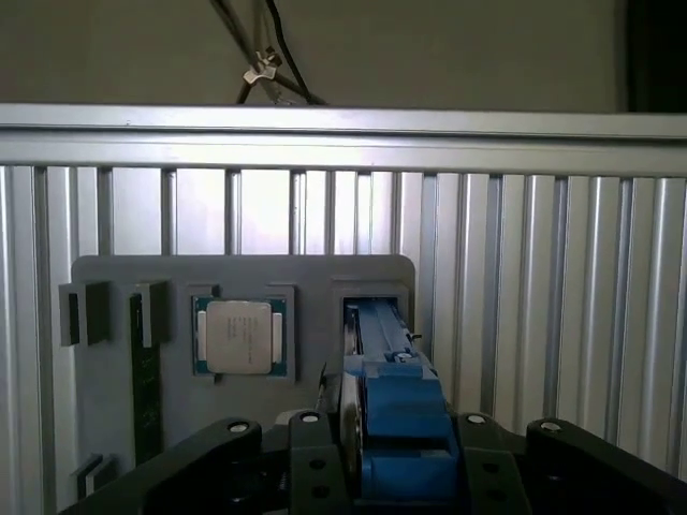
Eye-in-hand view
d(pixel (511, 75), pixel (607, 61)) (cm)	22.8
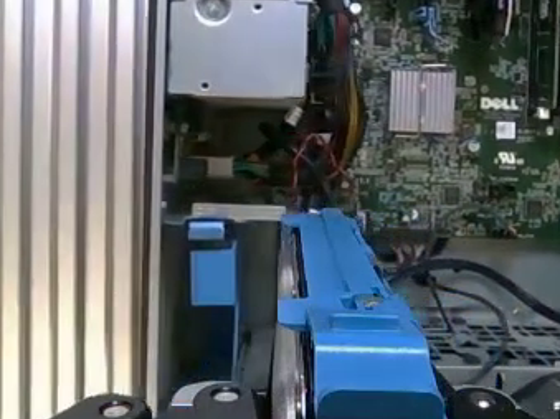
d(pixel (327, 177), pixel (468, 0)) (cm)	15.4
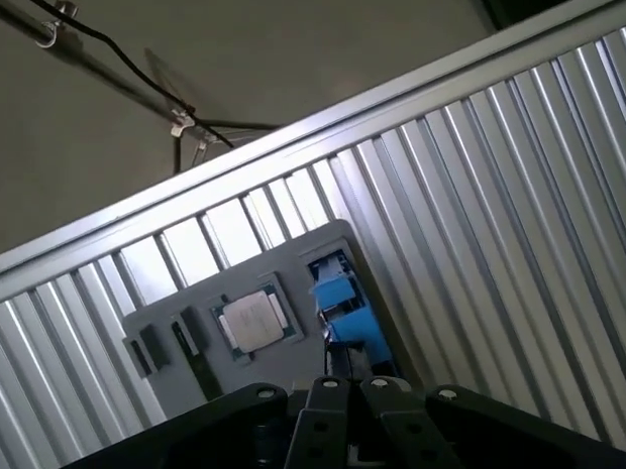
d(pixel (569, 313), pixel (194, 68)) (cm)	107.1
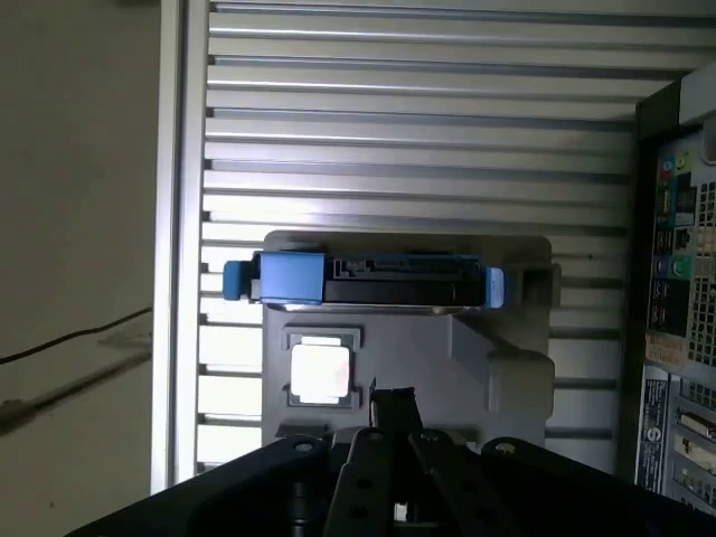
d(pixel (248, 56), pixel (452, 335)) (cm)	26.4
